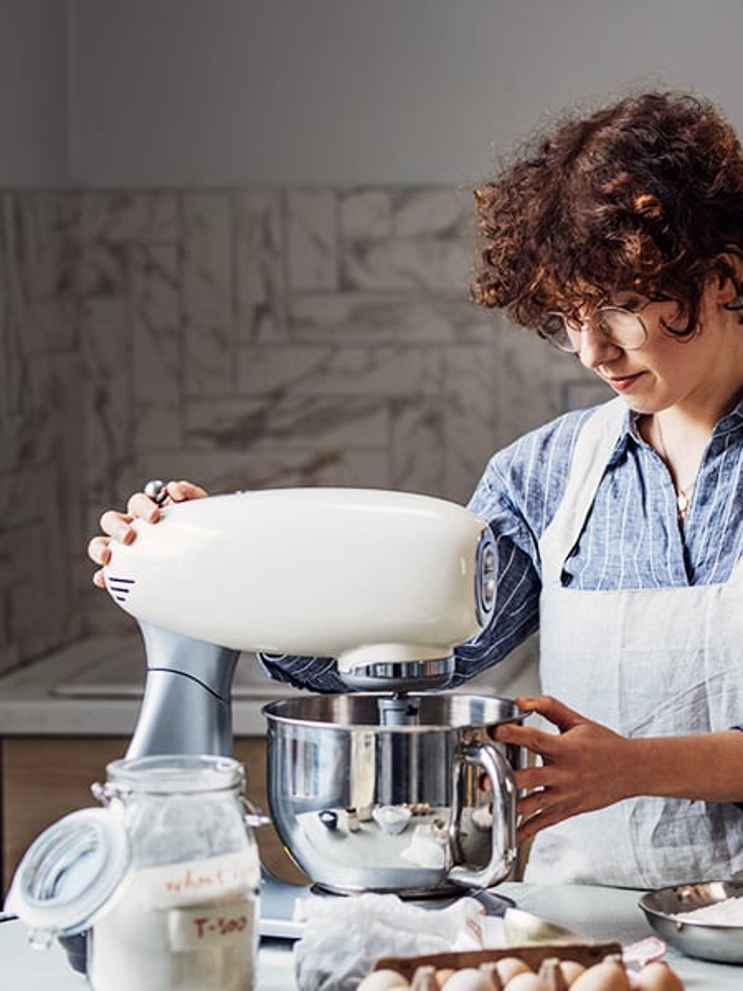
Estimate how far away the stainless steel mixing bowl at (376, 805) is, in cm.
203.1
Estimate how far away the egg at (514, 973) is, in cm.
181.0
